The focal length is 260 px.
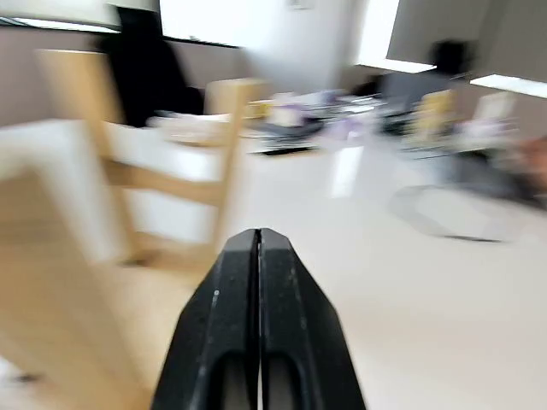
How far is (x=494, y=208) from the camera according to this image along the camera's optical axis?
0.57 m

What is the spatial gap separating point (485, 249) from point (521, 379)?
0.795 ft

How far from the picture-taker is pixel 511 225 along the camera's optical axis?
518 millimetres

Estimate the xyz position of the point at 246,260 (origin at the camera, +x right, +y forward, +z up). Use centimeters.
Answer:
(-0.5, 7.3, -1.1)

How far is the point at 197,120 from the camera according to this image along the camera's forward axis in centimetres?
75.4

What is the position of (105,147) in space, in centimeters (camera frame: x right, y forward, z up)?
(-14.2, 23.2, 6.5)

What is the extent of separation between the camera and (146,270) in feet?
0.96

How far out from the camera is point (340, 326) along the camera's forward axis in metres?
0.06

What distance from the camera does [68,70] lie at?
0.20 metres

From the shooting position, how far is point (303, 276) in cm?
6.9

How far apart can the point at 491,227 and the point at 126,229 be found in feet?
2.06

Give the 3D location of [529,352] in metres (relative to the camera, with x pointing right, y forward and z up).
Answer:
(0.293, 0.282, -0.147)

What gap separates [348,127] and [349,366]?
38.98 inches

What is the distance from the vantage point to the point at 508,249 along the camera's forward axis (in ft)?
1.46

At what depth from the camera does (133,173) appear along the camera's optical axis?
24.6 cm
